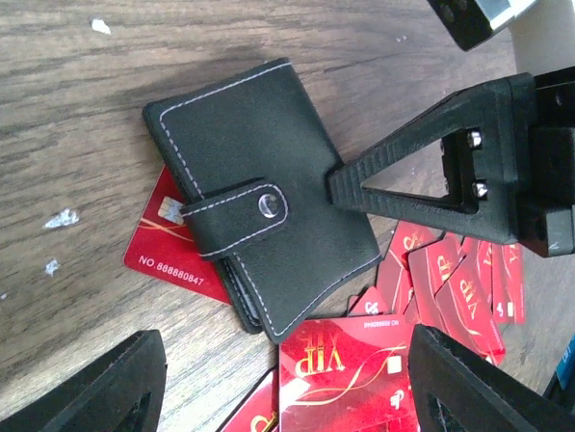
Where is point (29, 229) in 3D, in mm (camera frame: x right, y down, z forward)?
(-84, 5, 121)

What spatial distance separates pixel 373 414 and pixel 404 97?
0.19 m

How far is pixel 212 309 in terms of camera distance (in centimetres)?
15.5

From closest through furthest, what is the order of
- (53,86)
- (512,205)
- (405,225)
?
(53,86) < (512,205) < (405,225)

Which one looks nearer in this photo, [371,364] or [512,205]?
[512,205]

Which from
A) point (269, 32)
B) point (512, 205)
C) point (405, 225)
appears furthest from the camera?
point (405, 225)

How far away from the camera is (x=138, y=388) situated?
0.262 ft

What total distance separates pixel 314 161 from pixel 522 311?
25.5 centimetres

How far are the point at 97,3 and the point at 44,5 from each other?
0.02m

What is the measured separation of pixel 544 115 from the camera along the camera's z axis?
0.476 feet

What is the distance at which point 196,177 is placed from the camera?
0.14 m

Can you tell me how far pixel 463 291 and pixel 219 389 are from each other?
18.5 cm

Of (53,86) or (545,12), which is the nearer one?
(53,86)

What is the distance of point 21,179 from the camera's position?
122mm

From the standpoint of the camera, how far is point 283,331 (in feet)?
0.51

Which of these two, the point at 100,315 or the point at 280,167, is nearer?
the point at 100,315

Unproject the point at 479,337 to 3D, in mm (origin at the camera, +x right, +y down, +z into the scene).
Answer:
(135, 86, 266)

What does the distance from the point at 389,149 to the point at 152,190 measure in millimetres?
100

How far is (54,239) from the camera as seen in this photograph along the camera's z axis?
4.93 inches

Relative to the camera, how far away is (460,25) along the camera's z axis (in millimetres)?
172

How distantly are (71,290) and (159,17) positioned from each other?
0.11 metres

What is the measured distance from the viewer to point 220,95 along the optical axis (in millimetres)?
146

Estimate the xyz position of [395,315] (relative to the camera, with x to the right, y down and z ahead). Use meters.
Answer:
(0.061, 0.057, 0.214)
